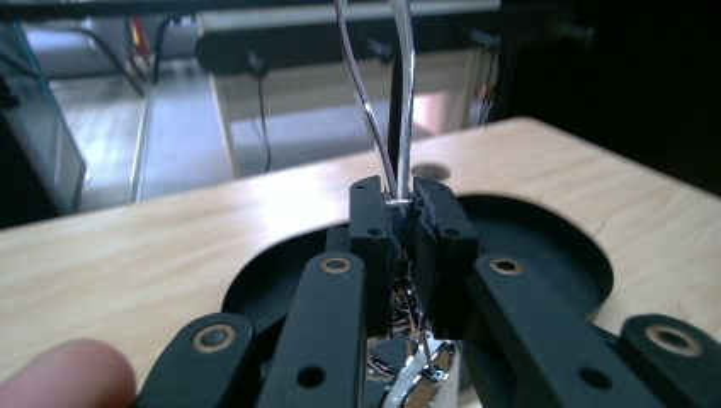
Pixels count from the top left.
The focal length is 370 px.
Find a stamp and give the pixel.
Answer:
I don't see a stamp.
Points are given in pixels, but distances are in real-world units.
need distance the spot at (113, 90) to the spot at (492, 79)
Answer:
~2.787 m.
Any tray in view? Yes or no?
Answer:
Yes.
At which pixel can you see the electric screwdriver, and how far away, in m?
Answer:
I can't spot any electric screwdriver.
